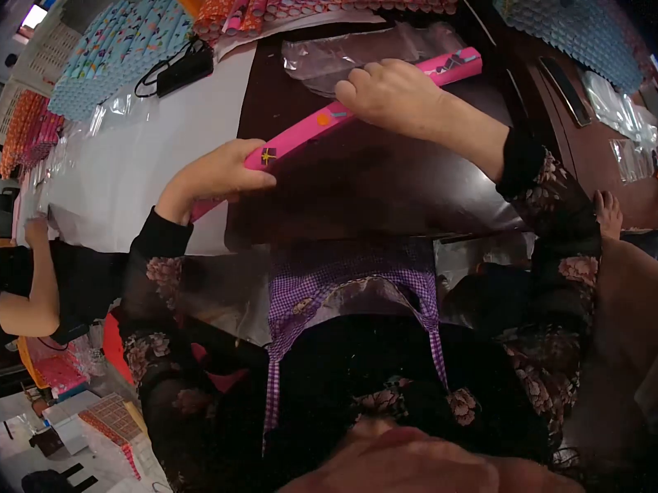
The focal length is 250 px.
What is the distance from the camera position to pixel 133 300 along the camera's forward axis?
14.94 inches

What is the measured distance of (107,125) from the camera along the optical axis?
46.6cm

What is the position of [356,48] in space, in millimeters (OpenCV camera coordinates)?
(62, -401, 393)

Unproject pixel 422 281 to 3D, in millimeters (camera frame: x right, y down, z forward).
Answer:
(204, 77, 520)

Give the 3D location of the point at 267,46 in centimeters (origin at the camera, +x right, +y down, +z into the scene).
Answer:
(-12.9, -43.8, 41.2)

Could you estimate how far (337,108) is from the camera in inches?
9.62

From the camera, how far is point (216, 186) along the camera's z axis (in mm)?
255

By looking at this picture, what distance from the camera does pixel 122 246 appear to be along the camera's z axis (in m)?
0.39

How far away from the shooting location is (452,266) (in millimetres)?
1092

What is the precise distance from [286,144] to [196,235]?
0.26 m

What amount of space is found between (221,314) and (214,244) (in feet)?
2.74

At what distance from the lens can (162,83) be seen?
43.8 centimetres

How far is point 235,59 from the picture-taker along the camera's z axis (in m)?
0.43

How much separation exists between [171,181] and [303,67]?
33.8cm

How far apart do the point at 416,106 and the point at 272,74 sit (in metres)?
0.36

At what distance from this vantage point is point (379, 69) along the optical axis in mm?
205
